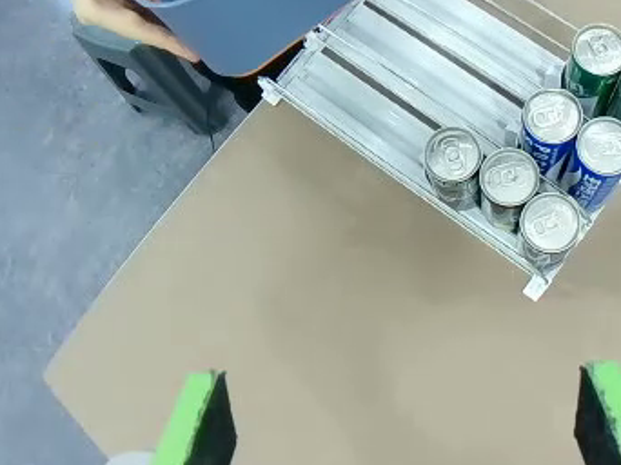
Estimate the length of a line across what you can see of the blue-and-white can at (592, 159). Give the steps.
Actual size: about 4.8 cm
Endpoints: (573, 146), (620, 177)
Apparent size = sqrt((620 - 573)^2 + (177 - 146)^2) = 56 px
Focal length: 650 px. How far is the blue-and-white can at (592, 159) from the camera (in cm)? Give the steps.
Depth = focal length * actual size / apparent size = 650 * 4.8 / 56 = 55.7 cm
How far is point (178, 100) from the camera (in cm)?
154.0
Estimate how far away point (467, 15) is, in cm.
73.2
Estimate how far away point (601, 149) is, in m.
0.53
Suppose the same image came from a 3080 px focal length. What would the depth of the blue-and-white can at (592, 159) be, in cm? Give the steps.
Depth = focal length * actual size / apparent size = 3080 * 4.8 / 56 = 264.0 cm
